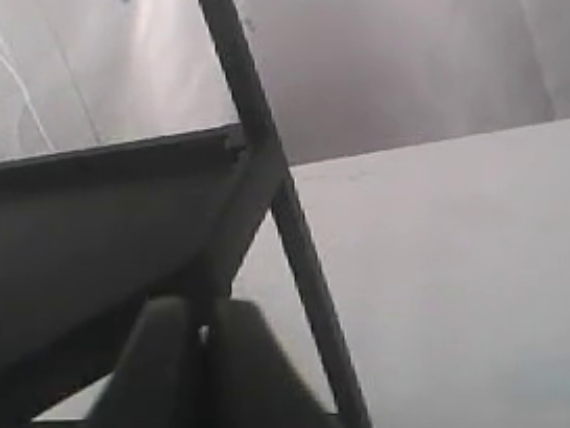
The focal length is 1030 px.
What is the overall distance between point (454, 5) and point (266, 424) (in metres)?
0.71

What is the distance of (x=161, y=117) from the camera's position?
0.88m

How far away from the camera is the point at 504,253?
1.941 ft

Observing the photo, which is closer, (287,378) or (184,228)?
(287,378)

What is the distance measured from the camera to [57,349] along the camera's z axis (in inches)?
12.56

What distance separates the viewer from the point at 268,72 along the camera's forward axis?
2.723 ft

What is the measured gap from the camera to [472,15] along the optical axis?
2.533 feet

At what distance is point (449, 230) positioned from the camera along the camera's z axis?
2.060 ft

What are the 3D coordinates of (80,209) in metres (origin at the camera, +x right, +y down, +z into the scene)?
(-0.082, -0.001, 0.409)

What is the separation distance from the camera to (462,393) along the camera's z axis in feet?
1.66

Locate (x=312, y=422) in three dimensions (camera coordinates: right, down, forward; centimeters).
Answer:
(0.2, 1.8, 9.1)

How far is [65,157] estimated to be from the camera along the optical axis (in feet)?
1.47

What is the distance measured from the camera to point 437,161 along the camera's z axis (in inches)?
27.80

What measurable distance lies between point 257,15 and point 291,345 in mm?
326

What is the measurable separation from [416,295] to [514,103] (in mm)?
271

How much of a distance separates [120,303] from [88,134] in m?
0.60

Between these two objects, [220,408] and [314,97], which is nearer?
[220,408]

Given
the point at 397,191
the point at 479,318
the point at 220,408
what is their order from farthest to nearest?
1. the point at 397,191
2. the point at 479,318
3. the point at 220,408

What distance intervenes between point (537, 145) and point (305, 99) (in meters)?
0.21

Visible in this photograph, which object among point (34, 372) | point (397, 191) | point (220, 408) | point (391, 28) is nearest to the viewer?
point (220, 408)

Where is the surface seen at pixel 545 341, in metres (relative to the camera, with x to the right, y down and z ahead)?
(0.124, 0.060, 0.521)

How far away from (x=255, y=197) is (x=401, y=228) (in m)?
0.28
